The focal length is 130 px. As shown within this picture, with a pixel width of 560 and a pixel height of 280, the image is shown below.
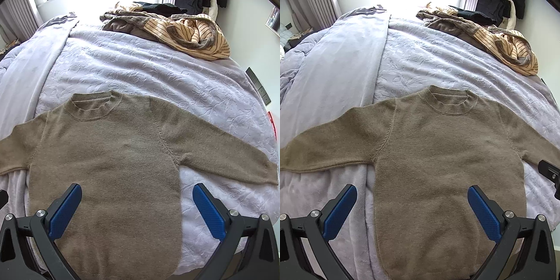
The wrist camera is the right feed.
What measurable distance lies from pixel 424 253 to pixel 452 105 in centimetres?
38.1

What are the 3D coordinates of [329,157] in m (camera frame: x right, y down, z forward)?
(-0.229, 0.042, 0.284)

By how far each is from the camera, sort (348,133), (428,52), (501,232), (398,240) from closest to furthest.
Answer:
(501,232) < (398,240) < (348,133) < (428,52)

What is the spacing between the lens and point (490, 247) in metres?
0.209

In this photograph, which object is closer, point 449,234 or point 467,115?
point 449,234

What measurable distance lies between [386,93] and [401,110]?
0.275 ft

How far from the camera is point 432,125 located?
1.102 ft

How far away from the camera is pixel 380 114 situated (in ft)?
1.129

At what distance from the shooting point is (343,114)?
0.314 m

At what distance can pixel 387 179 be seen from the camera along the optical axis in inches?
11.07

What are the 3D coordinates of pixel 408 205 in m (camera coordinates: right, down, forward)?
(-0.023, 0.139, 0.261)

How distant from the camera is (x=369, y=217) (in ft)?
0.805

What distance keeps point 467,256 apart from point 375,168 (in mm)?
306

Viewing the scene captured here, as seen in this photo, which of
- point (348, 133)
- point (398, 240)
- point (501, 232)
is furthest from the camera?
point (348, 133)

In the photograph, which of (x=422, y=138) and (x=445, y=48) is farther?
(x=445, y=48)

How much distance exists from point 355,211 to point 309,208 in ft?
0.512

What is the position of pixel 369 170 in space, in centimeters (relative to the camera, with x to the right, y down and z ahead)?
(-11.9, 7.1, 29.4)

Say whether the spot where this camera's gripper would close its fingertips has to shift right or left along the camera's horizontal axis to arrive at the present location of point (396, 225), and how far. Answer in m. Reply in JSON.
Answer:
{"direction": "left", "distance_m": 0.038}

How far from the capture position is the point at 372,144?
307mm

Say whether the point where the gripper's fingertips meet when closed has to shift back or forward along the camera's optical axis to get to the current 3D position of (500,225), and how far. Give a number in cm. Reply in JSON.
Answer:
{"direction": "back", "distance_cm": 6.7}

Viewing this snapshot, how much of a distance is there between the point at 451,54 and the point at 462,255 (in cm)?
63.3

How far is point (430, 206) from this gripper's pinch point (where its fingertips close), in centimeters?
16.7

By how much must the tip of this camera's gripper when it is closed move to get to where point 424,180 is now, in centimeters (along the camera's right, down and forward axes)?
(2.1, 4.5, 15.4)

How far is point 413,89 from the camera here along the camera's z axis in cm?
38.6

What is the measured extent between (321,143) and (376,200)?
0.704ft

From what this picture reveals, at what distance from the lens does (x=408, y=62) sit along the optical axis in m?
0.420
